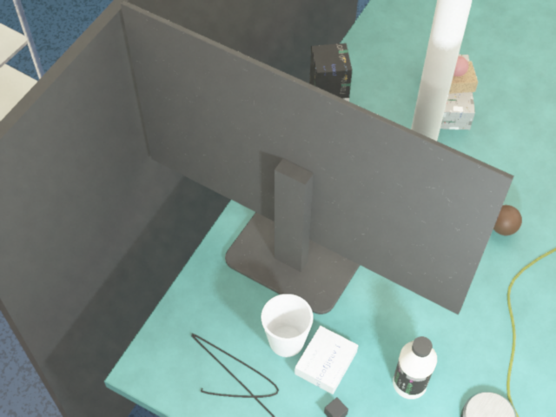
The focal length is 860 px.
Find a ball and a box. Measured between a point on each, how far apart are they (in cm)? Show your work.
Ball: pixel (508, 221), depth ≈ 154.0 cm
Box: pixel (326, 360), depth ≈ 141.4 cm
Gap across the image ≈ 40.5 cm
Depth gap = 154.0 - 141.4 = 12.6 cm
Straight-line distance = √(gap across the image² + depth gap²) = √(40.5² + 12.6²) = 42.4 cm
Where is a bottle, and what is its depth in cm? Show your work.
Position in the image: (414, 367)
Opposite edges: (397, 361), (432, 372)
Apparent span = √((432 - 397)² + (372 - 361)²) = 37 px
Actual span ≈ 5.6 cm
Distance = focal length · actual span / apparent span = 860 · 5.6 / 37 = 130.2 cm
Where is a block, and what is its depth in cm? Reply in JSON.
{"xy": [335, 408], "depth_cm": 136.9}
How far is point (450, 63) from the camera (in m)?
1.211
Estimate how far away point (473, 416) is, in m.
1.355
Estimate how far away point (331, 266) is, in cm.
153.4
